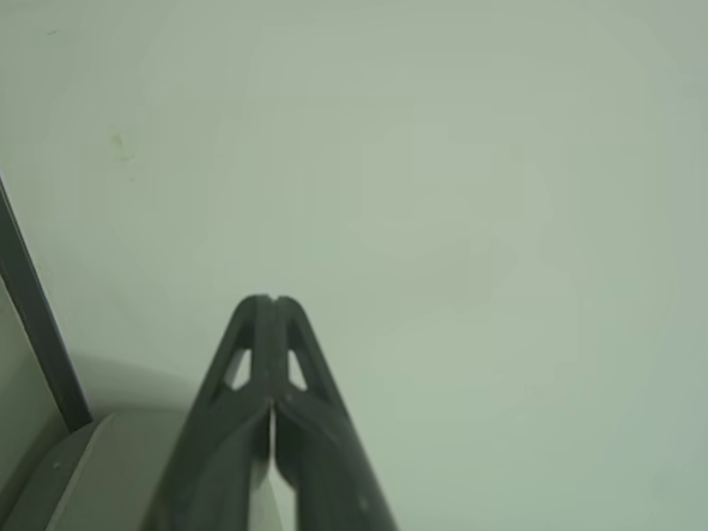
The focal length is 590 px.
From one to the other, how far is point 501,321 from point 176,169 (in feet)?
1.393

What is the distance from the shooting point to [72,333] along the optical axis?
0.722 meters

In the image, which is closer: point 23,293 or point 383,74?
point 383,74

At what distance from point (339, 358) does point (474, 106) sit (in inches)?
13.49

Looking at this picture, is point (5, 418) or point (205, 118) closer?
point (205, 118)

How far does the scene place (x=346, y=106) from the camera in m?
0.600

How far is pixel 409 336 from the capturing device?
0.738 meters

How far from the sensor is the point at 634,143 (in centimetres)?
62.8

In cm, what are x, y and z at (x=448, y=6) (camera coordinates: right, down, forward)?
(8.6, -24.0, 56.1)

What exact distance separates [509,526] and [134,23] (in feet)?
2.849

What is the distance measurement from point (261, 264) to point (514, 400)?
0.382m

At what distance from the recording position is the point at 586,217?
667 millimetres

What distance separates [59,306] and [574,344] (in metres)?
0.651

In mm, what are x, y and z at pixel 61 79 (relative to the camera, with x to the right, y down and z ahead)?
(-301, -195, 567)

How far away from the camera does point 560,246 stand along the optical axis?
683mm

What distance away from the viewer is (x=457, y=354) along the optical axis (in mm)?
752

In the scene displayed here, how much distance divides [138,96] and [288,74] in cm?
15.8

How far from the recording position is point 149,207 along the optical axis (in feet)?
2.100

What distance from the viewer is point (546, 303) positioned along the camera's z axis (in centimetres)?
72.0

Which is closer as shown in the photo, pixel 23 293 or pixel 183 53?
pixel 183 53

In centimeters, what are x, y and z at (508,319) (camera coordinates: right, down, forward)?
(18.5, 6.6, 72.9)
